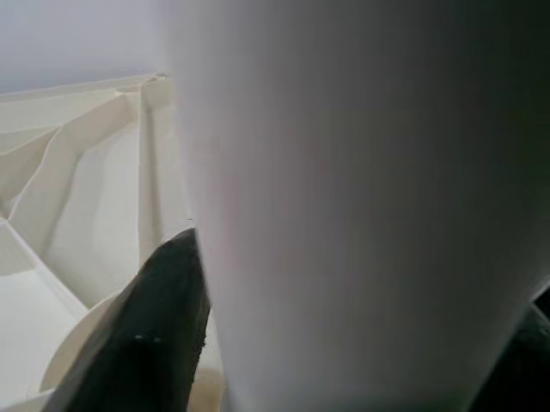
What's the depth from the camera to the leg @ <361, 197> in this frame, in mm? 55 mm.
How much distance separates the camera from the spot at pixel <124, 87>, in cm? 39.3 cm.
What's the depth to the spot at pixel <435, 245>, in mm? 56 mm.
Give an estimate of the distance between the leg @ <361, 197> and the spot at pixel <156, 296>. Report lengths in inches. 1.6 in.
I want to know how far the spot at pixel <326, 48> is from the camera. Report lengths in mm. 52 mm.
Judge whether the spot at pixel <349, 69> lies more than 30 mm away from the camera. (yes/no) Yes.
